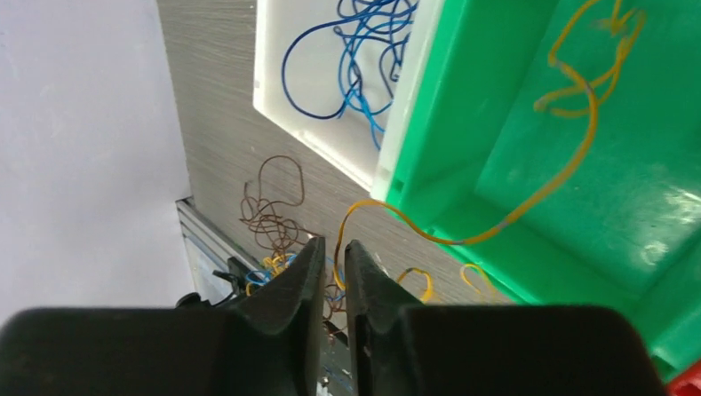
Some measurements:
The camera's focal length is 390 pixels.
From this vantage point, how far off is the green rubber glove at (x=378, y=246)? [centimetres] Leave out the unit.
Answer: no green rubber glove in this image
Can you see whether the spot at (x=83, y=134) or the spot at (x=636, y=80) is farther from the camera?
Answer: spot at (x=83, y=134)
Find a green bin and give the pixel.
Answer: (x=466, y=114)
